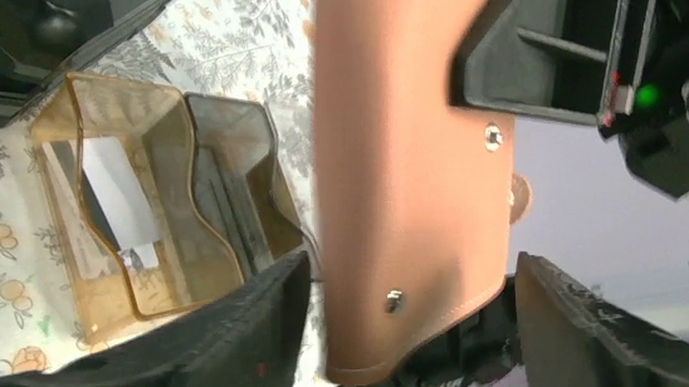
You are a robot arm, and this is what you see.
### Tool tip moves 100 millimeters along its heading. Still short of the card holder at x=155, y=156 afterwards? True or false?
True.

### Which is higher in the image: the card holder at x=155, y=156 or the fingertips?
The card holder at x=155, y=156.

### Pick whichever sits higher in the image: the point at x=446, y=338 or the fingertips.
The fingertips.

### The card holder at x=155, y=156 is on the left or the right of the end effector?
left

